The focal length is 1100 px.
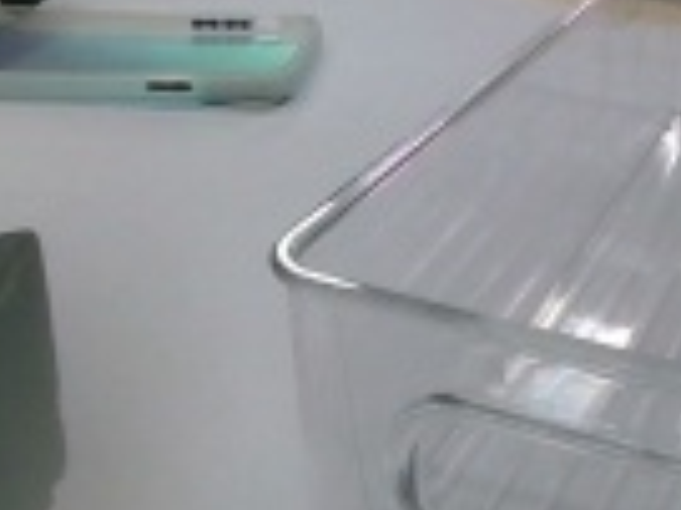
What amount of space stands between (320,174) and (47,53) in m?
0.14

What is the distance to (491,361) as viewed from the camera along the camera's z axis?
5.74 inches

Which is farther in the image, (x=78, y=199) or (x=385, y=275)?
(x=78, y=199)

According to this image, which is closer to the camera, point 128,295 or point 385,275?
point 385,275

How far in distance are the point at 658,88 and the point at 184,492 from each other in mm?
198

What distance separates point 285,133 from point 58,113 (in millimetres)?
82

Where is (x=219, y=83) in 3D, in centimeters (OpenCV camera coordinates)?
(-4.2, -6.1, 39.6)

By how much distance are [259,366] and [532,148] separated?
8.0cm

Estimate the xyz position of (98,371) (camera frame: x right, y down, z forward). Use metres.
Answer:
(-0.054, 0.026, 0.262)

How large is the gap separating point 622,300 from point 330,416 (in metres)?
0.13

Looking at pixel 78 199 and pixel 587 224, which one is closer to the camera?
pixel 587 224

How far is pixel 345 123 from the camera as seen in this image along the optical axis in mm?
377

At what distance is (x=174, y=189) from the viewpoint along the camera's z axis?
13.34 inches

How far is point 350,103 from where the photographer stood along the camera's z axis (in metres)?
0.39

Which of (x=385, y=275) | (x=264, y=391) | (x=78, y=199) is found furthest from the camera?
(x=78, y=199)

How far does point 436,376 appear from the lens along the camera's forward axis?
6.00 inches

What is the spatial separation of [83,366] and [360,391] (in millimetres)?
119

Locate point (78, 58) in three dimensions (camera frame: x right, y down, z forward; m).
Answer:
(-0.095, -0.073, 0.418)

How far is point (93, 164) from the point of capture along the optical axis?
1.172 feet

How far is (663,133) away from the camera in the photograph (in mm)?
353

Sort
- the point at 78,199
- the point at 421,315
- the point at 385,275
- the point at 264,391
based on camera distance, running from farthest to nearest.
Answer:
1. the point at 78,199
2. the point at 264,391
3. the point at 385,275
4. the point at 421,315

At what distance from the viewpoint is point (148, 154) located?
361 mm

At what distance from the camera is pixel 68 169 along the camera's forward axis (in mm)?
353
